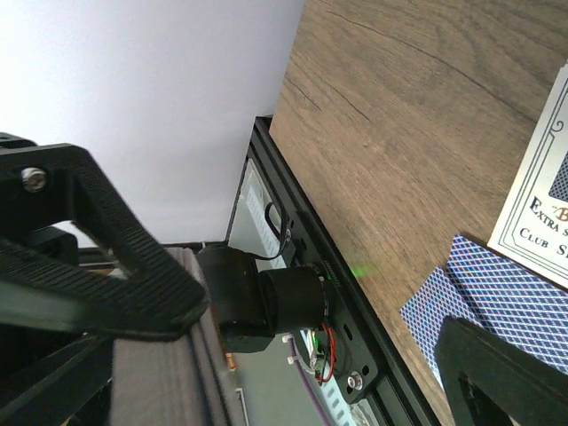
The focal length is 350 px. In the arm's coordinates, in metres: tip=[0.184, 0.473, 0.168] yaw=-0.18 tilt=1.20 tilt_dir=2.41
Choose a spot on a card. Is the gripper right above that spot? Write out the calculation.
Card: at (531, 228)
Spot straight below the gripper: right of the image
Error right in the image: about -0.010 m
Error up in the image: about 0.033 m
Image right, in the arm's axes = (cos(yaw), sin(yaw)) = (cos(-0.18), sin(-0.18)) = (0.984, -0.179)
Image up, in the arm's axes = (-sin(yaw), cos(yaw)) = (0.179, 0.984)
Move = error right * image right + error up * image up = -0.010 * (0.984, -0.179) + 0.033 * (0.179, 0.984) = (-0.004, 0.034) m
Goal = tip + move = (0.184, 0.473) + (-0.004, 0.034) = (0.180, 0.507) m
Length of the move = sqrt((-0.004)^2 + 0.034^2) = 0.034 m
Lined up (within 0.02 m)? 0.034 >= 0.02, so no
